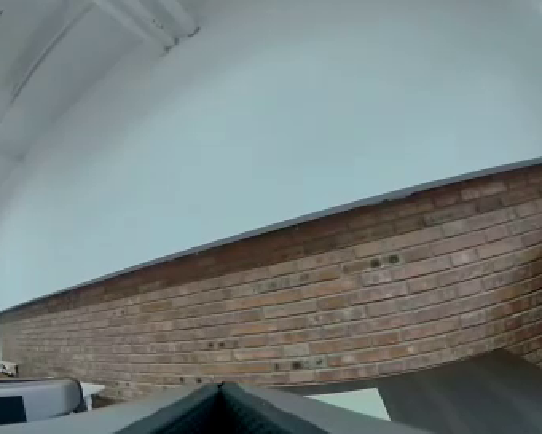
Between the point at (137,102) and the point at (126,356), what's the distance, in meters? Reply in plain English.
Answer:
The real-world distance between the point at (137,102) and the point at (126,356) is approximately 1.605 meters.
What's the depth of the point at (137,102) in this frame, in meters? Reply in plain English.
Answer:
Looking through the camera, the point at (137,102) is about 1.358 meters away.
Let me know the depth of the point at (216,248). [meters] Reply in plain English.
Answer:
Along the camera's viewing axis, the point at (216,248) is 1.124 meters out.
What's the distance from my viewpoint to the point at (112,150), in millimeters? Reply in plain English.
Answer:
The depth of the point at (112,150) is 1325 millimeters.
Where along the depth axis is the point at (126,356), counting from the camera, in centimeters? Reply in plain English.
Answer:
The camera is separated from the point at (126,356) by 110.8 centimeters.
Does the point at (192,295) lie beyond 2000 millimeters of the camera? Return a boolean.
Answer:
false
